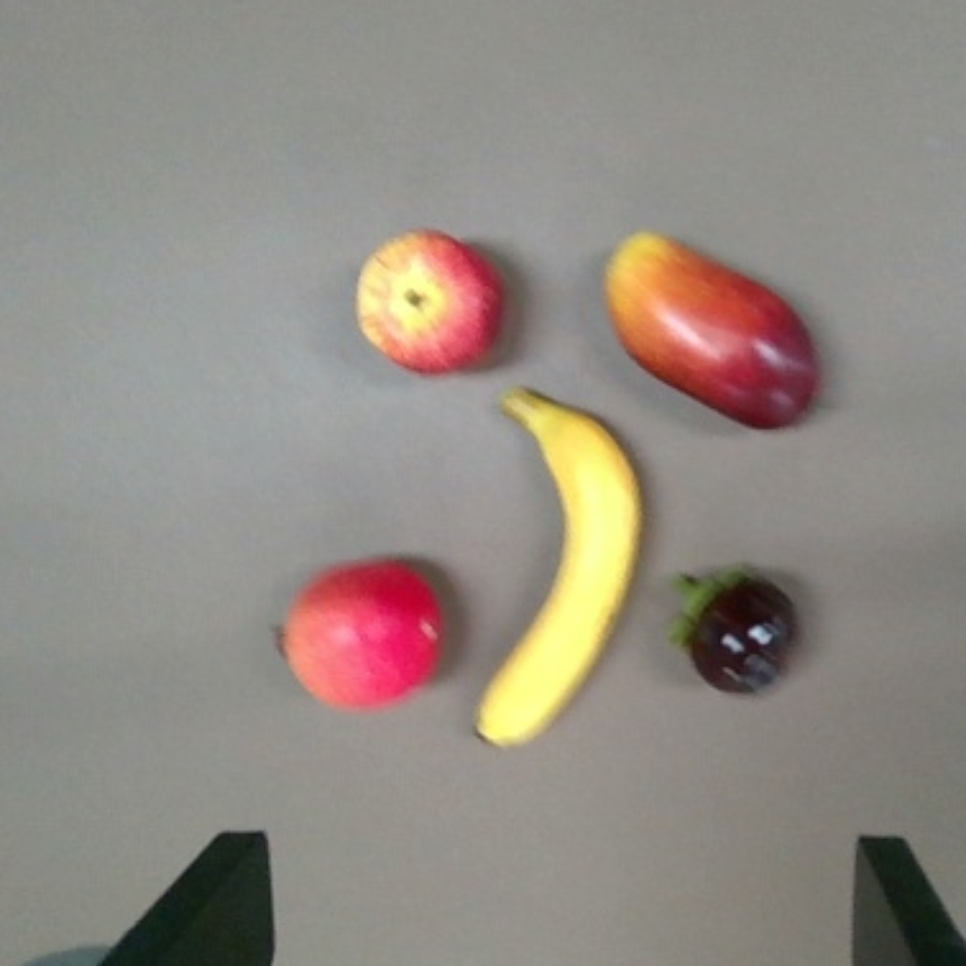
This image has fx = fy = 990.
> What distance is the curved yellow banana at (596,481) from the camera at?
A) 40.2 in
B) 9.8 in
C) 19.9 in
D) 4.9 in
C
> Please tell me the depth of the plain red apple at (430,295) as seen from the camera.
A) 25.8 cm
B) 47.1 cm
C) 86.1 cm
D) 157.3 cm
B
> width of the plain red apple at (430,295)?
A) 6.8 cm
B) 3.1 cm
A
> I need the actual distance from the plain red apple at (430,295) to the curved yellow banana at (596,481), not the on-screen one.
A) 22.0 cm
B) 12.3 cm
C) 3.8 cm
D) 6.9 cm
B
